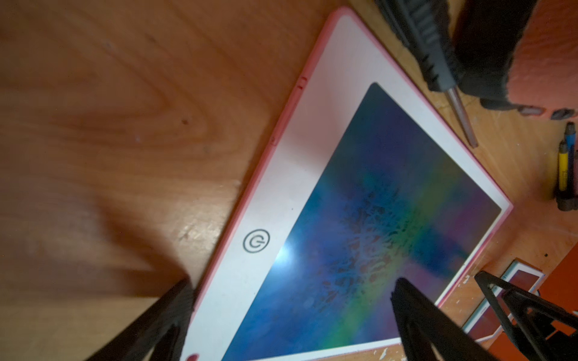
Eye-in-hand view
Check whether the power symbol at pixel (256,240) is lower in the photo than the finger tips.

no

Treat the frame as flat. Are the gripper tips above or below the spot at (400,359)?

above

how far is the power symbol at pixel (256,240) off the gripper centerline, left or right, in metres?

left by 0.016 metres

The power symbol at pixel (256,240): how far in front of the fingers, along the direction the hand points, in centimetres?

1.0 centimetres

